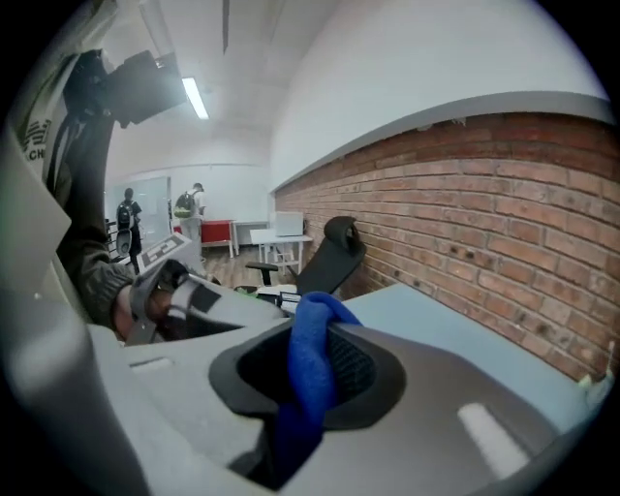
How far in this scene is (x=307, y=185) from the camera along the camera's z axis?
4.990ft

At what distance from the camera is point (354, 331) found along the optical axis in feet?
0.270

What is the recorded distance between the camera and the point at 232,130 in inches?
107.25

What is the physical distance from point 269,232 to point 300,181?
2.451ft

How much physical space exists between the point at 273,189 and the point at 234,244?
1552 mm

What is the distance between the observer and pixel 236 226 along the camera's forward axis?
330.6cm

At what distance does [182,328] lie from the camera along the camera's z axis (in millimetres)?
102

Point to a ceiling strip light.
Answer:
[195,98]

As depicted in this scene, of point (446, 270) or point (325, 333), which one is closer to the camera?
point (325, 333)

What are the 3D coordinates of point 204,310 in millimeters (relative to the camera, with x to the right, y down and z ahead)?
(-87, 51, 101)

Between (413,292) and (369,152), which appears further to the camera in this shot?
(369,152)

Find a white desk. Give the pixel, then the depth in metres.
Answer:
(273,238), 1.524 metres

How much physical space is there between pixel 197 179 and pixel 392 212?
13.277 feet

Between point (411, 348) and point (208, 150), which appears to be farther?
point (208, 150)

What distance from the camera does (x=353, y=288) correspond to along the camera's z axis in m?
0.952

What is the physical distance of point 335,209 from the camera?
1.081 meters

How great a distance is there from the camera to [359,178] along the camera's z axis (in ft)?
2.656

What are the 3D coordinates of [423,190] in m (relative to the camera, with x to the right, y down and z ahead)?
(0.450, -0.232, 0.478)

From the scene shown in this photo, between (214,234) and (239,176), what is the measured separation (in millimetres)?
1492
